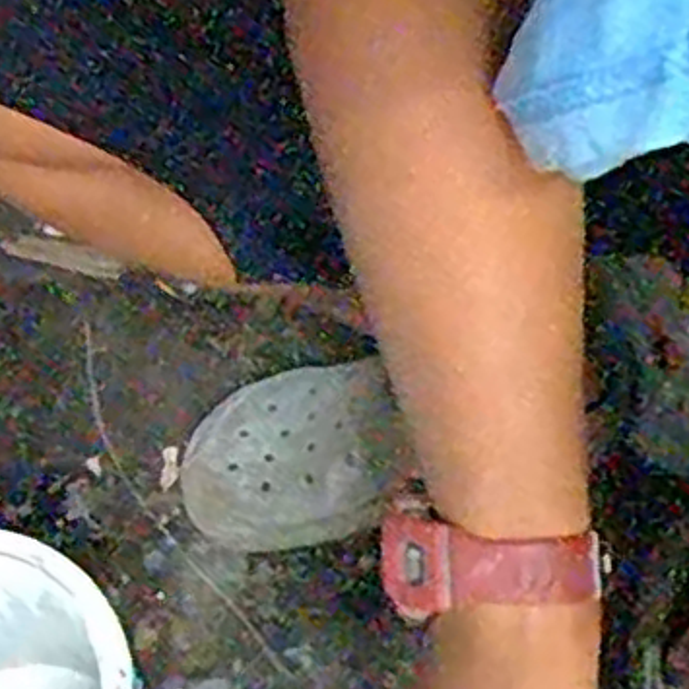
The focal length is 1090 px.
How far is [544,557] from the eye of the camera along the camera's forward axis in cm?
36.4

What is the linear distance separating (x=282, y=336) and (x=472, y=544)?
1.303 feet

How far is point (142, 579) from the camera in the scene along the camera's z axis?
27.23 inches

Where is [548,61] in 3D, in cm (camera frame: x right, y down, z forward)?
(4.9, -6.9, 27.8)

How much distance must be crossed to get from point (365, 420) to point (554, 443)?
0.316 m

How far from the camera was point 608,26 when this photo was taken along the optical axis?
0.259 m

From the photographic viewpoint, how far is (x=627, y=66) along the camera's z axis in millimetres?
262

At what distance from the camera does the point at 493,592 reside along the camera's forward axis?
0.364m

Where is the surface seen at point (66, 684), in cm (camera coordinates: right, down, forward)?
(-16.4, 20.2, 62.7)

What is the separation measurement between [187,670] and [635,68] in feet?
1.654

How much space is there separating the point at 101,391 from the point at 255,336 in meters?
0.114

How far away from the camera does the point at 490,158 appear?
341 millimetres

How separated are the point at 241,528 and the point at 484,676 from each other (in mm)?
332

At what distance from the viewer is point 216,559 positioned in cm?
70.0

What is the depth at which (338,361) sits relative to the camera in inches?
29.06

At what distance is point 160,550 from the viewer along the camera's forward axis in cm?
70.4

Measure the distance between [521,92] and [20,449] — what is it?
524mm

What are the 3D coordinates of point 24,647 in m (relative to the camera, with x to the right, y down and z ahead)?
(-0.187, 0.178, 0.619)
